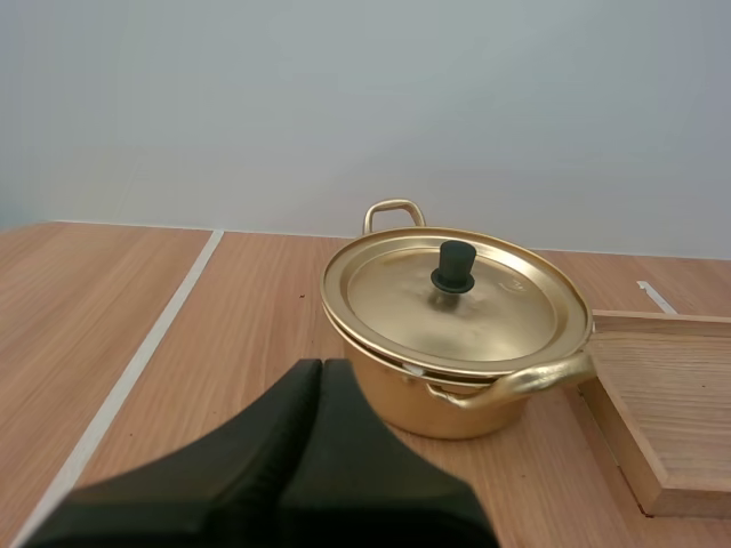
Given the spot at pixel column 514, row 211 and the spot at pixel column 315, row 323, return the one closer to the camera. Format: JSON
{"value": "spot at pixel column 315, row 323"}

Which of the spot at pixel column 178, row 403 and the spot at pixel column 286, row 177 is at the front, depth-wise? Format: JSON
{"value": "spot at pixel column 178, row 403"}

Could you estimate how far the spot at pixel column 677, row 47 is from the camera? [centimeters] Round it. Format: JSON
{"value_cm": 40}

How much distance separates the camera from the spot at pixel column 232, row 305? [centimeters] Round it. Format: JSON
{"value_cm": 38}

Where along the depth axis is the spot at pixel column 385, row 59, counting from the camera? [centimeters] Round it. Format: JSON
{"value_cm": 40}

